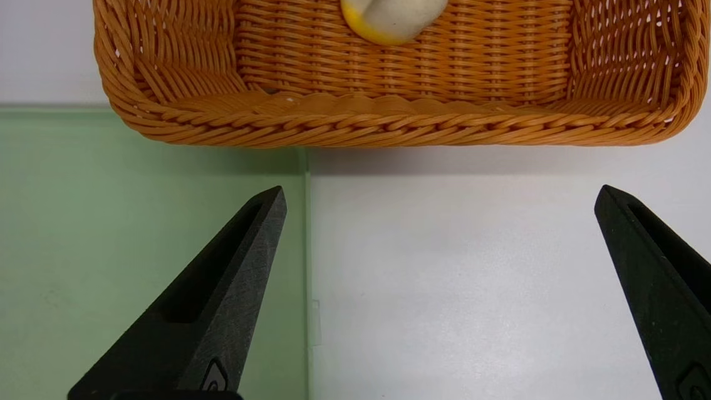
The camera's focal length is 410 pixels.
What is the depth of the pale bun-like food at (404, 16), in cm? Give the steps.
True size ≈ 5.8 cm
Edges: (344, 16), (438, 16)
Apparent size = 438 - 344 = 94 px
Depth = focal length * true size / apparent size = 410 * 5.8 / 94 = 25.3 cm
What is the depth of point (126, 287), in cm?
26.7
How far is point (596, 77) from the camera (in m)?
0.26
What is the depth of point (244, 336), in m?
0.09
